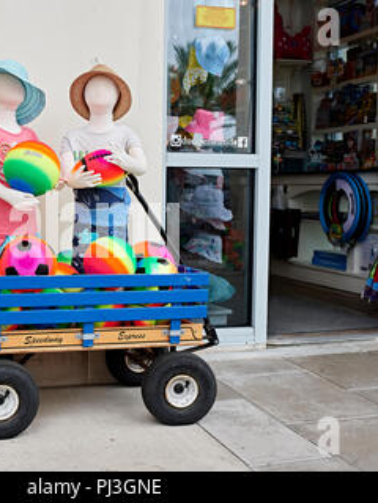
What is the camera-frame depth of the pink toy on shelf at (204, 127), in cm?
508.2
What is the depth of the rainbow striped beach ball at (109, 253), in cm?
352.5
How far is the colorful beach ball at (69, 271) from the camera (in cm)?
357.6
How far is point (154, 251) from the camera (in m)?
3.78
